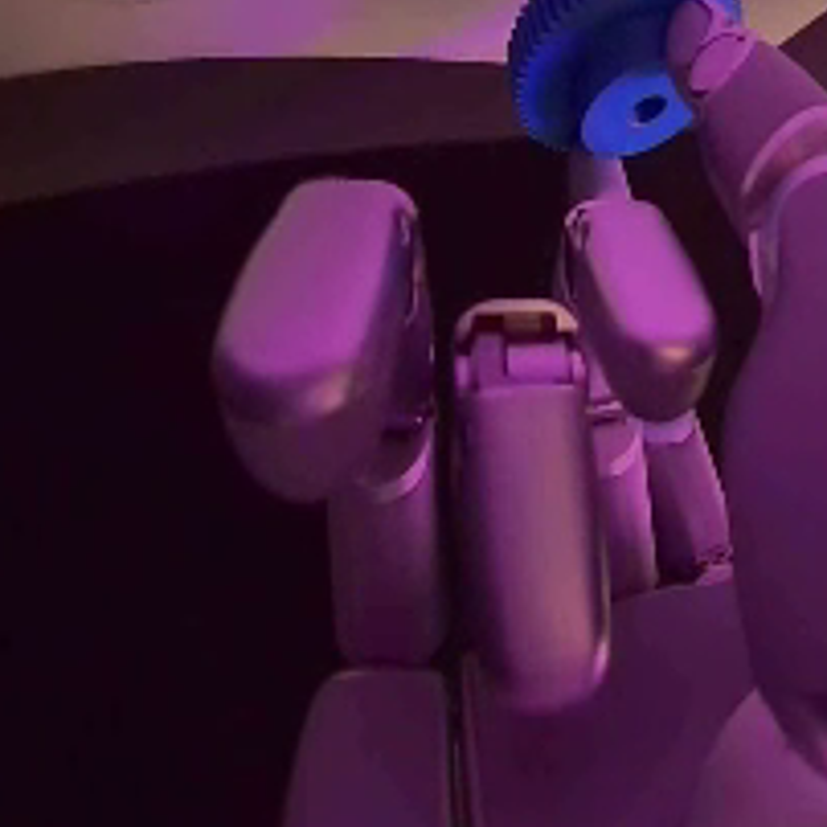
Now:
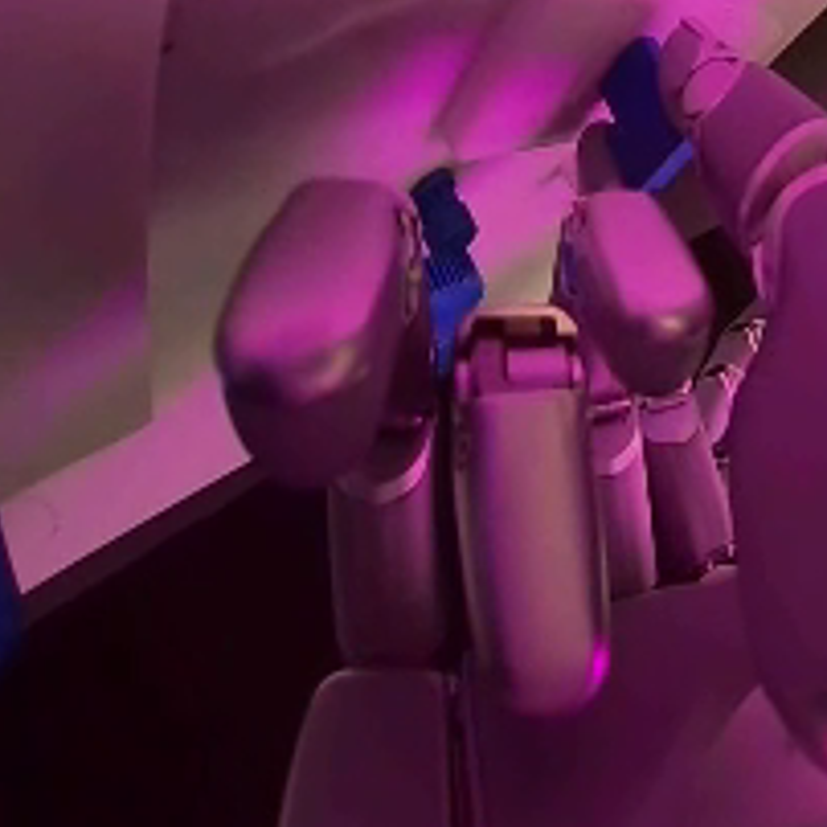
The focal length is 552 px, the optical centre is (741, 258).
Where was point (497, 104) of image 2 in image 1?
out of view
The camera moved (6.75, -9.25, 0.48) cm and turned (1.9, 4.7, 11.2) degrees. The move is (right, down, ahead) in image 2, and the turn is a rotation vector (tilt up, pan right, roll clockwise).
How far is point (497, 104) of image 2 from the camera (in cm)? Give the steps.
In image 1: out of view, so can't triangulate
Estimated depth: about 10.8 cm
